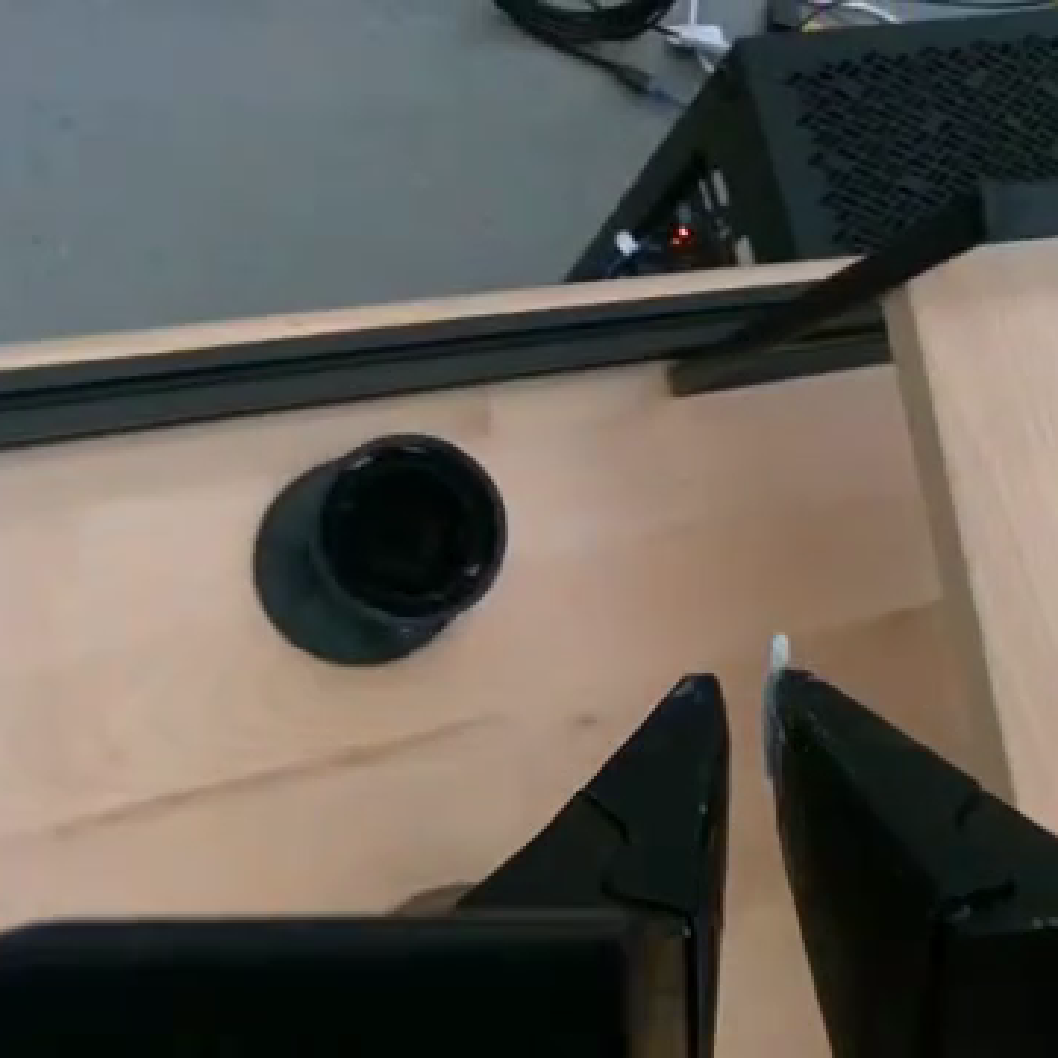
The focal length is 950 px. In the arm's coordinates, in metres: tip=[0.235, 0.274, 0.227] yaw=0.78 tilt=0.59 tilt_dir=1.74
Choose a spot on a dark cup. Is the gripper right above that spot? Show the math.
Dark cup: pixel (380, 553)
Going straight down, the gripper lands at: (440, 675)
Error right in the image ≈ -0.035 m
Error up in the image ≈ 0.023 m
Image right, in the arm's axes = (cos(yaw), sin(yaw)) = (cos(0.78), sin(0.78)) = (0.711, 0.703)
Image up, in the arm's axes = (-sin(yaw), cos(yaw)) = (-0.703, 0.711)
Move = error right * image right + error up * image up = -0.035 * (0.711, 0.703) + 0.023 * (-0.703, 0.711) = (-0.041, -0.008) m
Goal = tip + move = (0.235, 0.274) + (-0.041, -0.008) = (0.194, 0.266) m
Distance to move = sqrt((-0.041)^2 + (-0.008)^2) = 0.042 m
Lined up (within 0.02 m)? 0.042 >= 0.02, so no
